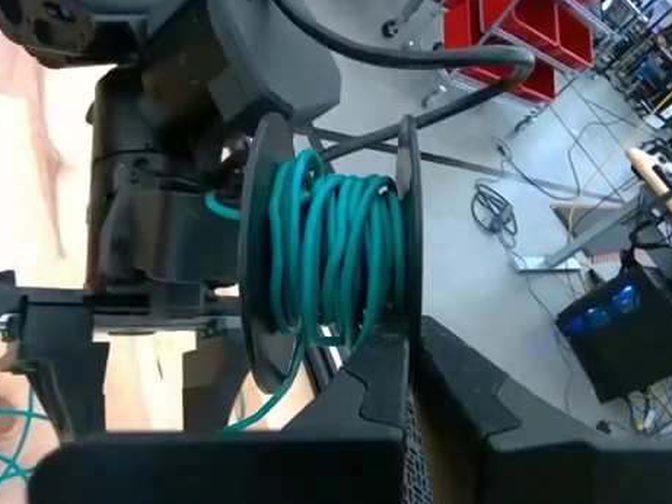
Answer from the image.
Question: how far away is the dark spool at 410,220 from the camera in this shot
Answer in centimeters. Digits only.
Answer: 10.6

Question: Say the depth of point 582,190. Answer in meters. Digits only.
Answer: 3.429

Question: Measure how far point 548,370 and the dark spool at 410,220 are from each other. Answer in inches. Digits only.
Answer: 85.1

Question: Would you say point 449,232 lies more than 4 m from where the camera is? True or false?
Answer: False.

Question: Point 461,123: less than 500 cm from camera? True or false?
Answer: True.

